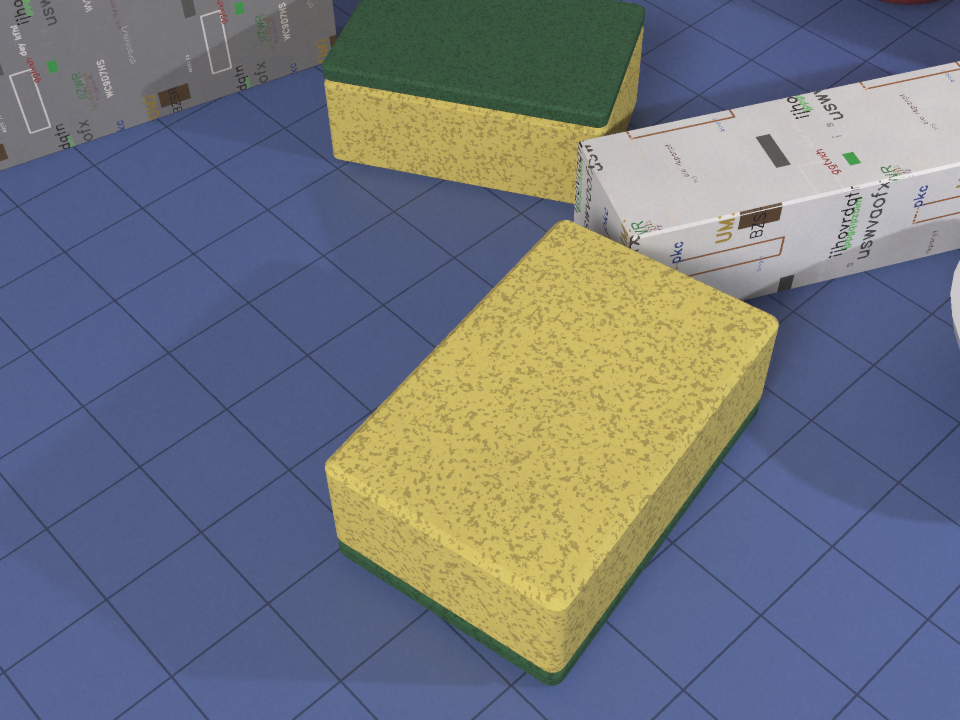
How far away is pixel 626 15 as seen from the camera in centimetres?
42.2

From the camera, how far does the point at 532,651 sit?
303mm

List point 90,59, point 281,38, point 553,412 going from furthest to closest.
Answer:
point 281,38
point 90,59
point 553,412

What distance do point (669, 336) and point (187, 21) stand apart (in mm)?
208

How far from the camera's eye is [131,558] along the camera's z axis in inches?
13.26

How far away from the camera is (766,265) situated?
383mm

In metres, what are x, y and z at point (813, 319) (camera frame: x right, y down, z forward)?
(0.101, -0.012, 0.388)

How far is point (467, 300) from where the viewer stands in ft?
1.295

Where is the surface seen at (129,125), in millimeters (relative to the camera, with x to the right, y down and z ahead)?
(-122, -82, 449)

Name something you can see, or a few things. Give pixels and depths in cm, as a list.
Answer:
- sponge (551, 445): 31.0 cm

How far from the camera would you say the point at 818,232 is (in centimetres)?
37.9

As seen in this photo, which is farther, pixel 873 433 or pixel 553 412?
pixel 873 433

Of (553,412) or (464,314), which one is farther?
(464,314)

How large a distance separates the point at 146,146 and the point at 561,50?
14.7 cm

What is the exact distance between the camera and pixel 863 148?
1.245ft

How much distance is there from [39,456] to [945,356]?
0.262 meters

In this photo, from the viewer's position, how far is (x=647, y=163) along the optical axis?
0.376 meters

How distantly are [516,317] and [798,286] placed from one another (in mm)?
107
